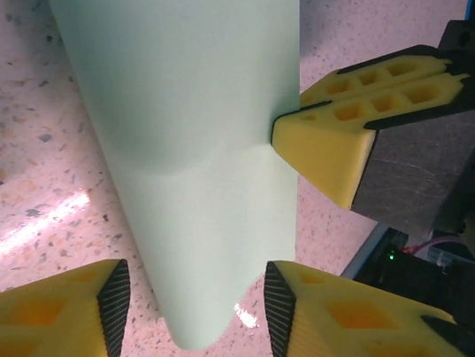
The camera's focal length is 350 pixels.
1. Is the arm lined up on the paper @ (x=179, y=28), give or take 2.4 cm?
no
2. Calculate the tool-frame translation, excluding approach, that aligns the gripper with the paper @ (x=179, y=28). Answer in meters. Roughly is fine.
left by 0.01 m, up by 0.06 m
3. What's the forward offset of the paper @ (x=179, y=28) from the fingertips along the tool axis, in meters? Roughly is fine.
roughly 0.04 m
